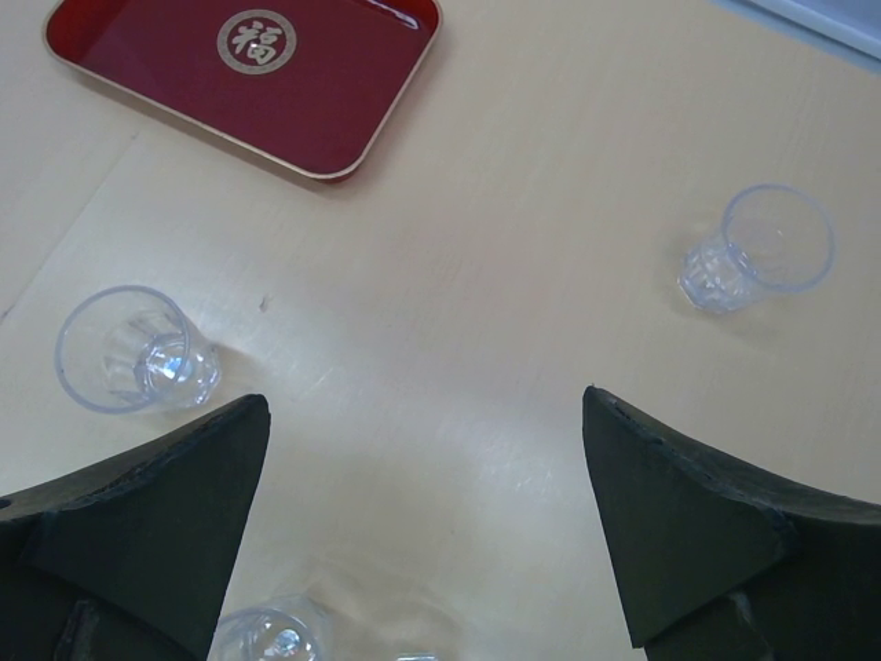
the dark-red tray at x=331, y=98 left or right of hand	left
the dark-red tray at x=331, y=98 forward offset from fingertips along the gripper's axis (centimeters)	28.7
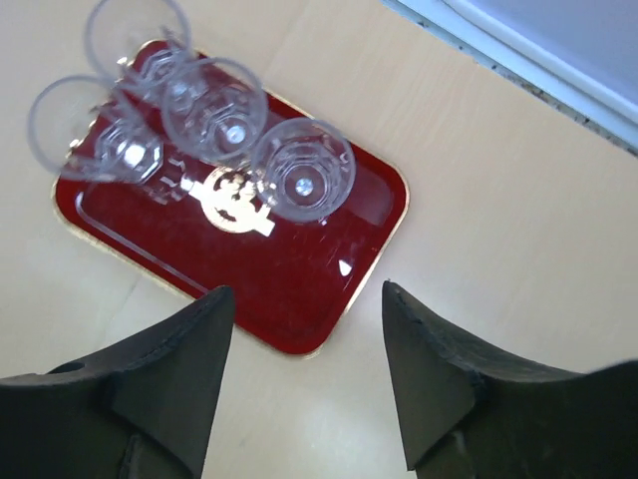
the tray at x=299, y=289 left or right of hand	left
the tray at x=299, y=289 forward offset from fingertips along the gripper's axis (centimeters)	8.8
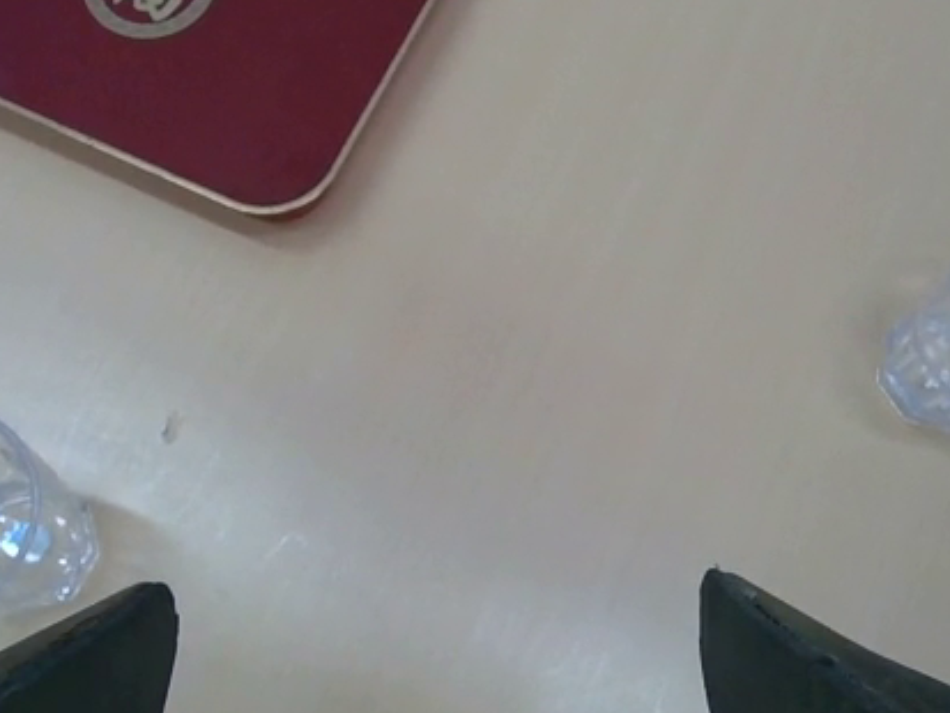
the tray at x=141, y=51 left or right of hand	left
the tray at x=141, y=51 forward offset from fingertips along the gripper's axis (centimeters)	29.3
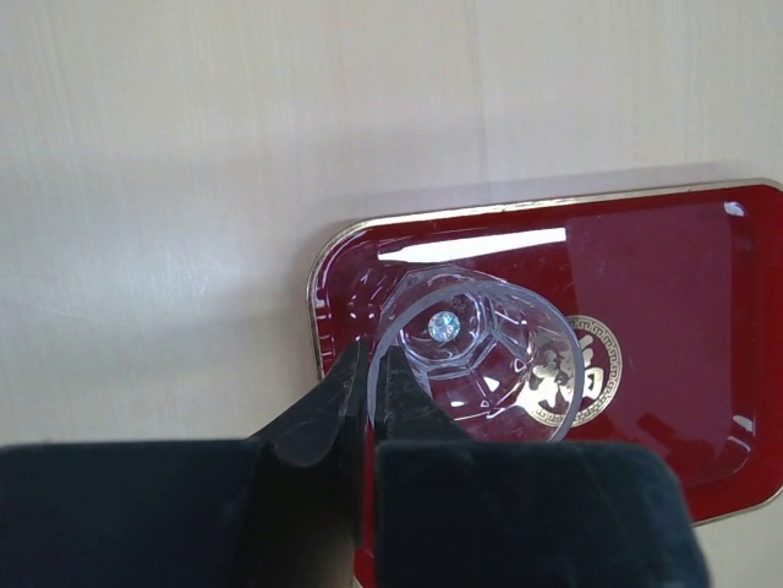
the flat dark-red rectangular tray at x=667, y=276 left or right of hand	right
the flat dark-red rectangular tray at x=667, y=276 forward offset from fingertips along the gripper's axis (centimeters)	7.5
